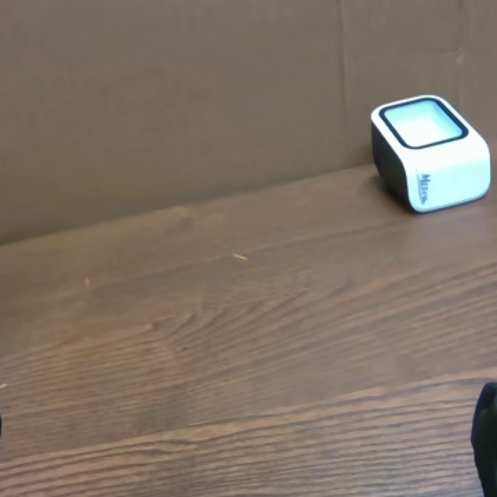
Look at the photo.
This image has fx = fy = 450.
How far in front of the tool tip does the small white box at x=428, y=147 sit along the gripper's pointing direction, ignoring sideways offset in cm? -> 39.1
how far sideways is the small white box from the tool tip
I need it in cm. Count right as positive. -> 20.6
